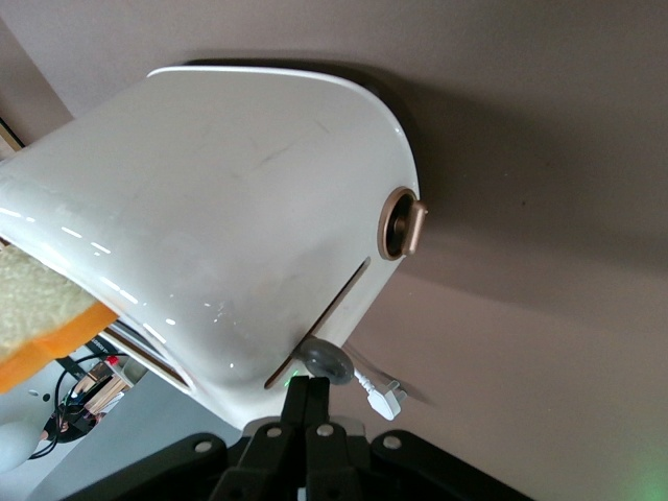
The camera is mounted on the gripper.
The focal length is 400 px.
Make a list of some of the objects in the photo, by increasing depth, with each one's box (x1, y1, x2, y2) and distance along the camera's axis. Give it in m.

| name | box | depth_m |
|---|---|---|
| white toaster | [0, 66, 425, 428] | 0.153 |
| bread slice | [0, 245, 117, 392] | 0.177 |
| white power plug | [355, 369, 407, 421] | 0.435 |

